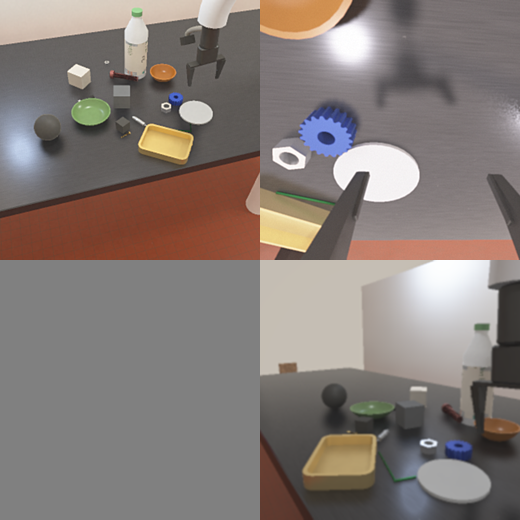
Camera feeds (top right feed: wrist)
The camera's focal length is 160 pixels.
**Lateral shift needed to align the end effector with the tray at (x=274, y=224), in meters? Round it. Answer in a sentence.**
The lateral offset of the tray at (x=274, y=224) from the gripper fingertips is 0.20 m to the left.

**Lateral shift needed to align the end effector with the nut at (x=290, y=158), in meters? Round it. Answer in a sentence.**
The lateral offset of the nut at (x=290, y=158) from the gripper fingertips is 0.13 m to the left.

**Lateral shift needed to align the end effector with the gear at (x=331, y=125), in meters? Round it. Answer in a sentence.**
The lateral offset of the gear at (x=331, y=125) from the gripper fingertips is 0.07 m to the left.

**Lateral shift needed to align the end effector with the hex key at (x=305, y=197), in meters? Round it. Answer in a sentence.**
The lateral offset of the hex key at (x=305, y=197) from the gripper fingertips is 0.14 m to the left.

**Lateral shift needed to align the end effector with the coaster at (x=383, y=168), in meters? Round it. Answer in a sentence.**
The lateral offset of the coaster at (x=383, y=168) from the gripper fingertips is 0.04 m to the left.

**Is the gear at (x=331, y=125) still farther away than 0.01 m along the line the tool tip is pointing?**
Yes.

